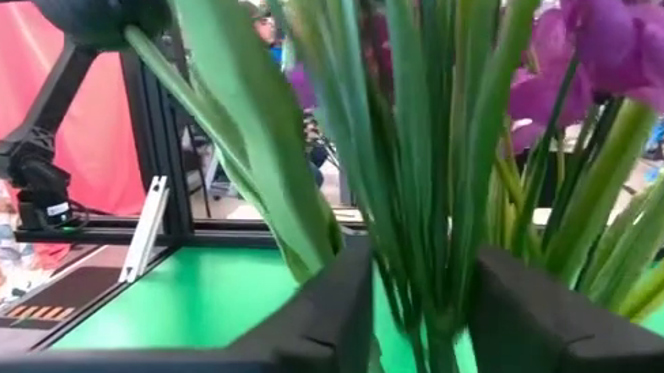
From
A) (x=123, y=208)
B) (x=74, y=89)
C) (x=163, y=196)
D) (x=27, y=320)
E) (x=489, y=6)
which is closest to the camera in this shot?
(x=489, y=6)

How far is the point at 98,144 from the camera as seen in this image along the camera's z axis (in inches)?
120.64

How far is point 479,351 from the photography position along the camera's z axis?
8.8cm

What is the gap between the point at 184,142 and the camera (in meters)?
0.64

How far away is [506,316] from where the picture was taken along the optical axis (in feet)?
0.24

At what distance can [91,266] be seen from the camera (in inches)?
24.56

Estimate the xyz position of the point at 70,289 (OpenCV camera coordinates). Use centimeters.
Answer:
(-32.1, 12.6, 56.4)

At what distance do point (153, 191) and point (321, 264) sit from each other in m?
0.58

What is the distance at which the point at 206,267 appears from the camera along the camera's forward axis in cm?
59.5

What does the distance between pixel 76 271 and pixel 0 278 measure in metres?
2.24

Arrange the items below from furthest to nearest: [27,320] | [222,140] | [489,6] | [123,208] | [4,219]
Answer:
[123,208]
[4,219]
[27,320]
[222,140]
[489,6]

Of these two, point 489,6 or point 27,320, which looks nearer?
point 489,6

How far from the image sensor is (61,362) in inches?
1.41

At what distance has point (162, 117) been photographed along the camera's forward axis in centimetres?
61.9

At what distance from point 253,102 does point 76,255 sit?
27.11 inches

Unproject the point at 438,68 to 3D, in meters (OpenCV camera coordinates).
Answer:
(0.022, -0.024, 0.087)

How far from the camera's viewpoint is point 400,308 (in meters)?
0.10

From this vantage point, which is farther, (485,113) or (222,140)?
(222,140)

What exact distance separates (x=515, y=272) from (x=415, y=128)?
0.03m

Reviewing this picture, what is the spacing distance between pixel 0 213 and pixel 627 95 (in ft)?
9.60

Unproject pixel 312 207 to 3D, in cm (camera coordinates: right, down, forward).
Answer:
(-0.4, 0.5, 10.2)

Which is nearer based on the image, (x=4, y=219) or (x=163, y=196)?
(x=163, y=196)

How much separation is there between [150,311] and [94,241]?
270 mm
